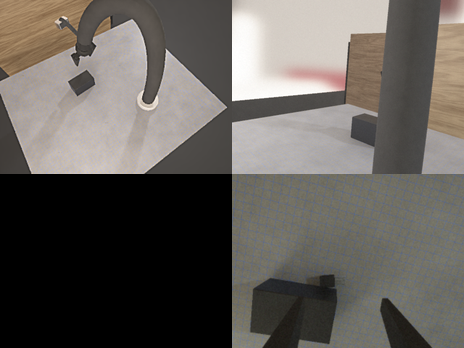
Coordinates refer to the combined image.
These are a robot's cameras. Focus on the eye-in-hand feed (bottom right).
distance from the surface at <434, 244> to the plug @ <332, 281>: 15.0 centimetres
closest between the plug @ <332, 281> and the box @ <282, 298>: the box
the surface at <434, 244> distance to camera: 26.4 centimetres
